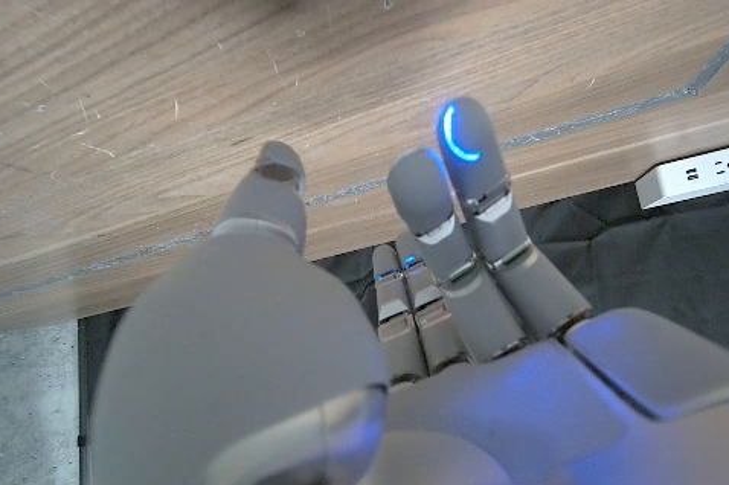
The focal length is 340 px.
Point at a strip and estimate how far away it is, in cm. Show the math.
Position in the image: (705, 165)
Endpoints: (701, 155), (711, 193)
Apparent span = sqrt((711 - 701)**2 + (193 - 155)**2) = 39 px
Actual span ~ 5.1 cm
Depth = focal length * actual span / apparent span = 340 * 5.1 / 39 = 44.5 cm
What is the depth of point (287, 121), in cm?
23.2
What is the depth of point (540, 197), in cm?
53.0
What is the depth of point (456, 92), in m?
0.236
